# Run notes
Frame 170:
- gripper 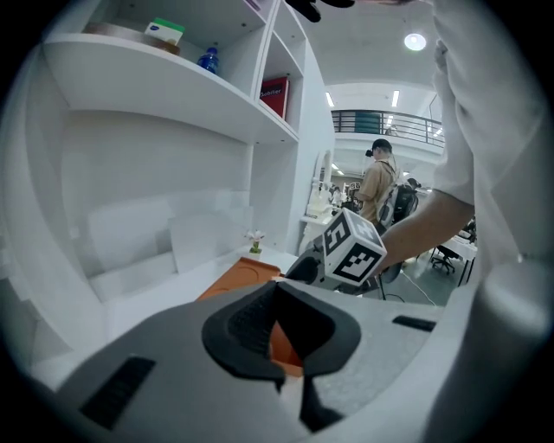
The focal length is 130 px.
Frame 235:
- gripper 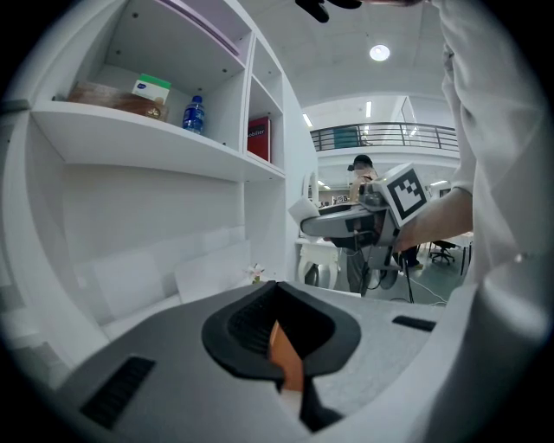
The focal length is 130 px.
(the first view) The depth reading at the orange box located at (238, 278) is 33.1 cm.
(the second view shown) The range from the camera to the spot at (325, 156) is 364.5 cm.
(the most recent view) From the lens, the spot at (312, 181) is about 182.3 cm away.
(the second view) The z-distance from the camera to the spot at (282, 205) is 58.6 cm.
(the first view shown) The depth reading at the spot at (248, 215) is 65.1 cm.
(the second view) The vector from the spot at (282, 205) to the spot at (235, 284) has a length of 44.9 cm.
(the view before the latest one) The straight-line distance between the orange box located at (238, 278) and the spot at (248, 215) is 37.1 cm.
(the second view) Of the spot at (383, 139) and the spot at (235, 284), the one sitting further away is the spot at (383, 139).
